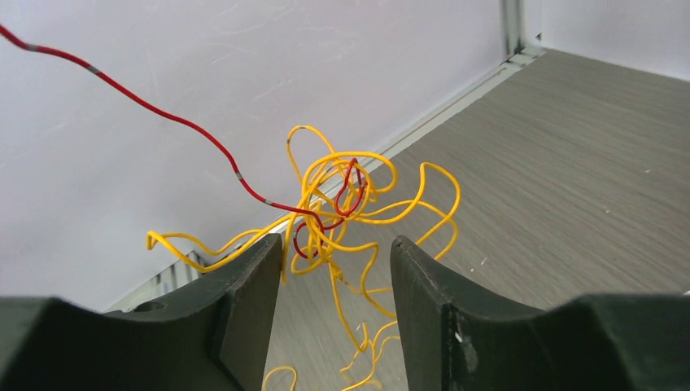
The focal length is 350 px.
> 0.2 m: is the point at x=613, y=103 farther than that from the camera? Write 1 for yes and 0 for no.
1
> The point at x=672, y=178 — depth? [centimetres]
approx. 38.3 cm
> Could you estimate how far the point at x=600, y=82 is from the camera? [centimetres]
approx. 51.6 cm
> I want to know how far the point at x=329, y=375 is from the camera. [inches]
approx. 15.5 in
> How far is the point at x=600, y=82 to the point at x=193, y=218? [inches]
approx. 26.6 in
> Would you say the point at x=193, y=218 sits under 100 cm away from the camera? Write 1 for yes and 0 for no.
1
